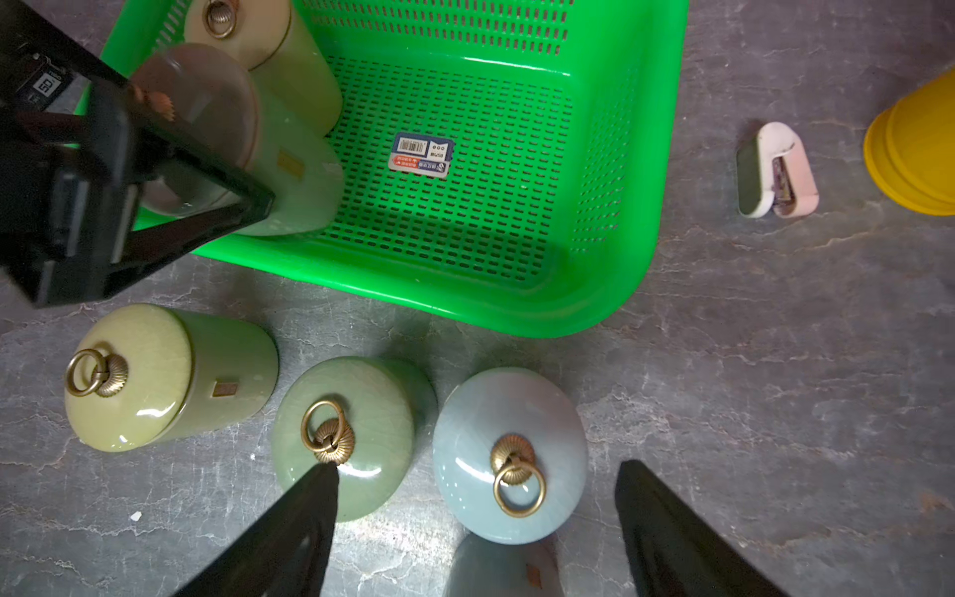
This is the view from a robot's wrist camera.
Distance from the jaw tips to the sticker located at (423, 154) along the approach axis? Answer in a sentence.
The sticker located at (423, 154) is 26.0 cm ahead.
Distance from the jaw tips to the olive canister located at (356, 411) along the approach axis? Answer in a sentence.
The olive canister located at (356, 411) is 7.1 cm ahead.
Is the sticker located at (423, 154) found on the right side of the jaws from the camera's view? (Y/N)
N
Along the gripper frame's vertical axis, how far is the sticker located at (423, 154) from where the gripper points? Tell me briefly.
Looks like 5.8 cm up.
left or right of the gripper, the olive canister located at (356, 411)? Answer in a sentence.
I'm going with left.
